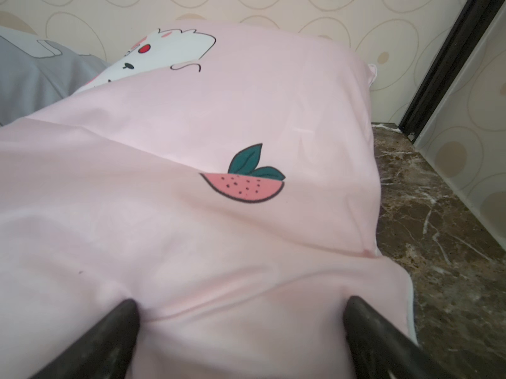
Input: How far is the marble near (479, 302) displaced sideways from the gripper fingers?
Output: 215 mm to the right
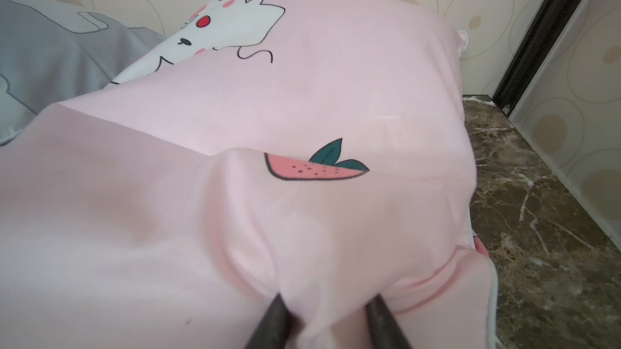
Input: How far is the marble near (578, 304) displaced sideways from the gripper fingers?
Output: 202 mm to the right
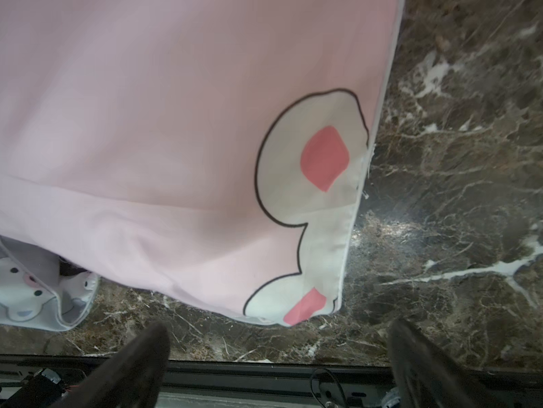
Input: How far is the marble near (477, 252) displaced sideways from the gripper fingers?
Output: 173 mm to the right
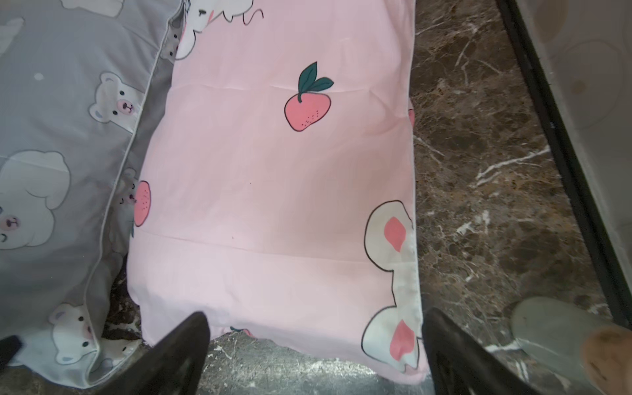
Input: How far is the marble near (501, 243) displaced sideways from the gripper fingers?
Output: 229 mm to the right
